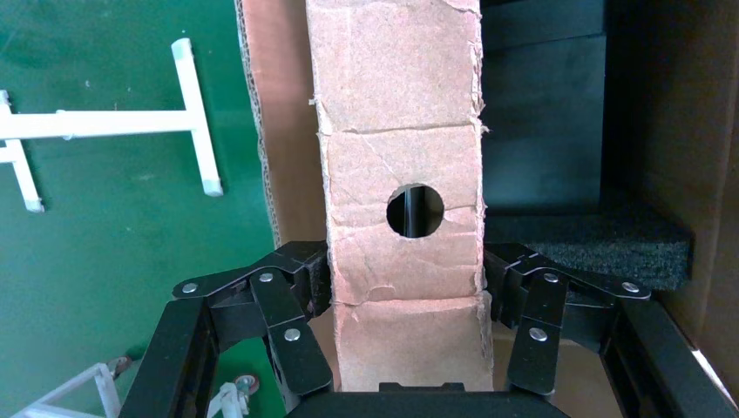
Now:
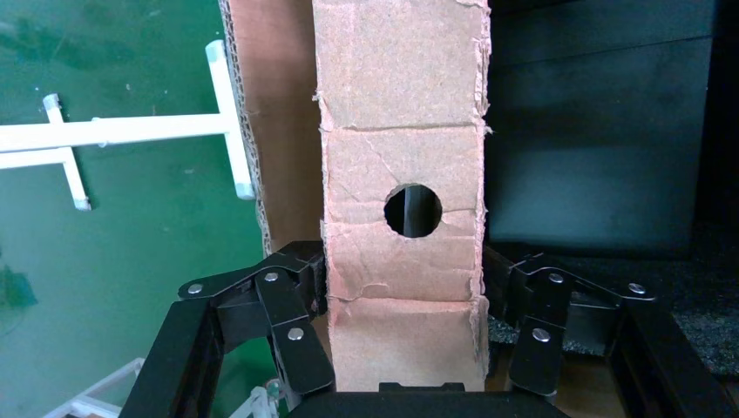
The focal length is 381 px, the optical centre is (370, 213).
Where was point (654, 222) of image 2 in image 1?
[572, 185]
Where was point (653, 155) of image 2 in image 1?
[568, 129]
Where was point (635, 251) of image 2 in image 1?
[559, 209]
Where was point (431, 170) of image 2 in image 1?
moved
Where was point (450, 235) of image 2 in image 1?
moved
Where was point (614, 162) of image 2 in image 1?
[539, 136]
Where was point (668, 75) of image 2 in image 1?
[575, 64]
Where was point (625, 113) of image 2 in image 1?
[545, 95]
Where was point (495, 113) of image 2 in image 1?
hidden
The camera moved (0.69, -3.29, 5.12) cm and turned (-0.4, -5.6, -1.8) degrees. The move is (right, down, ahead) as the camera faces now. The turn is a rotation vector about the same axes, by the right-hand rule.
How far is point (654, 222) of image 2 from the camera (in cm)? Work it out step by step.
In image 1: (572, 185)
Lens distortion: small
With the camera's turn undone = (572, 185) rotated by (0.4, 5.6, 1.8) degrees = (623, 188)
Shift in y = 188 - 222 = -34 px
Pixels from centre = 188 - 213 = -25 px
Depth = (focal length * move down - pixels from centre * move ahead) / shift = (381 * (-3.29) - (-25) * 5.12) / (-34) = (-1253.49 - (-128)) / (-34) = -1125.49 / (-34) = 33.1 cm
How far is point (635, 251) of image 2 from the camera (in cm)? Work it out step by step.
In image 1: (559, 209)
Lens distortion: small
With the camera's turn undone = (559, 209) rotated by (0.4, 5.6, 1.8) degrees = (608, 213)
Shift in y = 213 - 251 = -38 px
Pixels from centre = 213 - 213 = 0 px
Depth = (focal length * move down - pixels from centre * move ahead) / shift = (381 * (-3.29) - 0 * 5.12) / (-38) = (-1253.49 - 0) / (-38) = -1253.49 / (-38) = 33.0 cm
